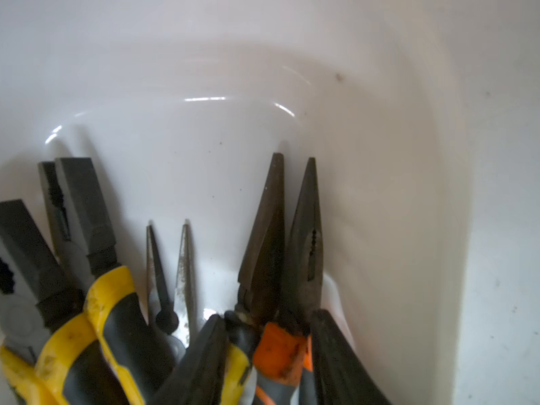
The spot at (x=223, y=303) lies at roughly 4.6 in from the camera.
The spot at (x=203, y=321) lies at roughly 4.6 in from the camera.
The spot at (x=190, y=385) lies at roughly 2.3 in from the camera.
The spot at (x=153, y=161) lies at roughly 4.0 in from the camera.
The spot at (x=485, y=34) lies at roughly 4.0 in from the camera.
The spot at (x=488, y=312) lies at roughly 4.9 in from the camera.
